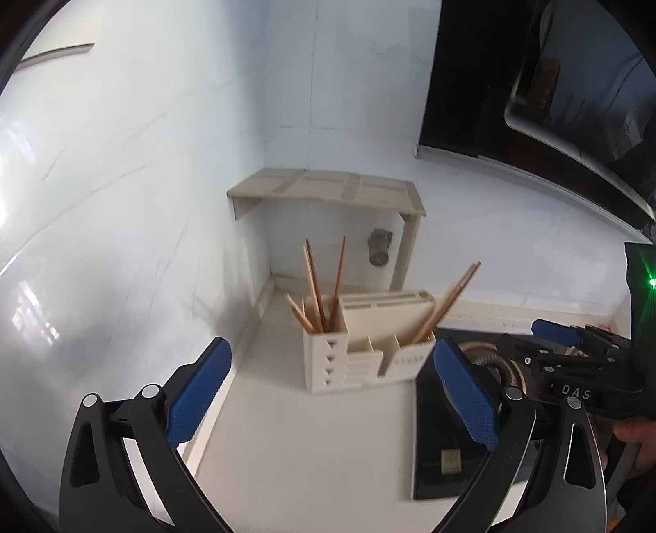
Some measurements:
farther from lens, the surface at column 460, row 333 or the surface at column 246, row 239 = surface at column 460, row 333
depth to the surface at column 516, row 418 (metres) = 0.051
straight-line distance the surface at column 246, row 239 to the surface at column 460, row 333 (metres) = 0.513
